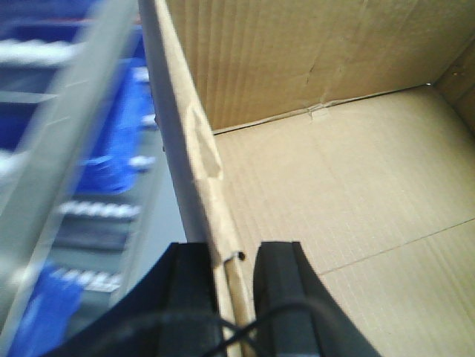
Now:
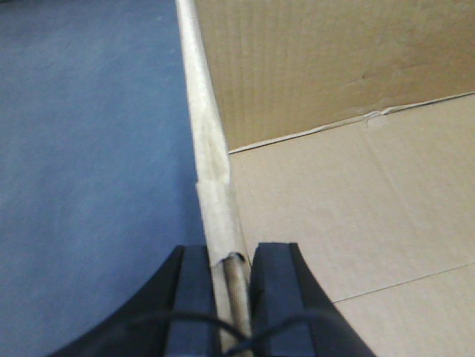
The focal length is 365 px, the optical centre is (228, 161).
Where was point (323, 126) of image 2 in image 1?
[270, 116]
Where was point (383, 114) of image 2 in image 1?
[325, 107]
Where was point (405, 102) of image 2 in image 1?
[343, 95]
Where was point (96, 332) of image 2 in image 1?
on the gripper
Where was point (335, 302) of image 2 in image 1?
hidden
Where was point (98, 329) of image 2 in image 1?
on the gripper
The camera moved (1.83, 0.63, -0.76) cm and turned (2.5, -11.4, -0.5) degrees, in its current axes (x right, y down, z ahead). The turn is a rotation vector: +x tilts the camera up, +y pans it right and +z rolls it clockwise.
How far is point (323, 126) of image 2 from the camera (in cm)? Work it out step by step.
In image 1: (270, 116)
Lens distortion: small
With the camera's turn undone = (270, 116) rotated by (-2.5, 11.4, 0.5) degrees = (346, 131)
Disparity in x = 346 - 323 = 23 px
Pixels from centre = 346 - 228 = 118 px
Depth = (focal length × move right - pixels from centre × move ahead) / disparity = (365 × 1.83 - 118 × (-0.76)) / 23 = (667.95 - (-89.68)) / 23 = 757.63 / 23 = 32.9 cm
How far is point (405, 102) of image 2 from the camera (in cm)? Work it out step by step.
In image 1: (343, 95)
Lens distortion: small
With the camera's turn undone = (343, 95) rotated by (-2.5, 11.4, 0.5) degrees = (429, 108)
Disparity in x = 429 - 405 = 24 px
Pixels from centre = 429 - 228 = 201 px
Depth = (focal length × move right - pixels from centre × move ahead) / disparity = (365 × 1.83 - 201 × (-0.76)) / 24 = (667.95 - (-152.76)) / 24 = 820.71 / 24 = 34.2 cm
